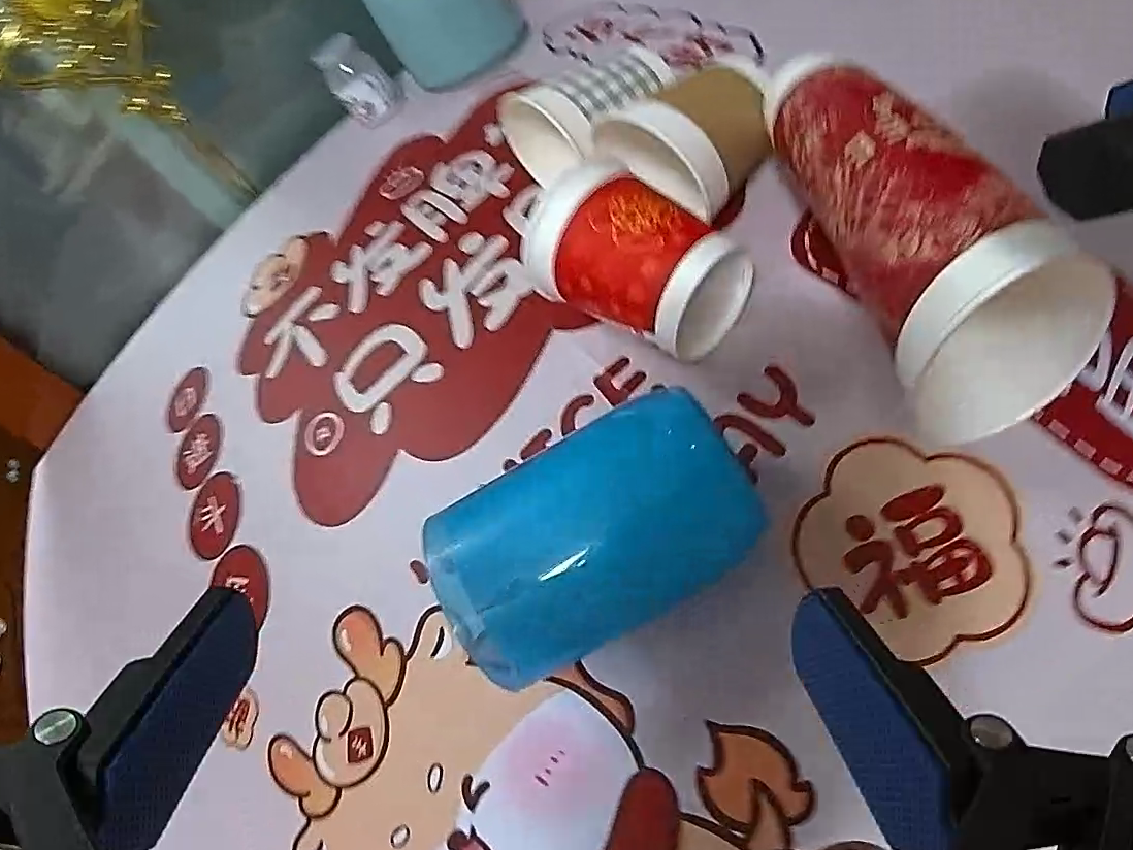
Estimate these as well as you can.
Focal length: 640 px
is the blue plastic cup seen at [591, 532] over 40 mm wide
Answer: yep
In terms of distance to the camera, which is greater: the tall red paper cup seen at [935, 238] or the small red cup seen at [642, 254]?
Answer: It would be the small red cup.
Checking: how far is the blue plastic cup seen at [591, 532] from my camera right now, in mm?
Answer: Approximately 191 mm.
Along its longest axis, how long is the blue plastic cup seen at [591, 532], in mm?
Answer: It measures roughly 104 mm.
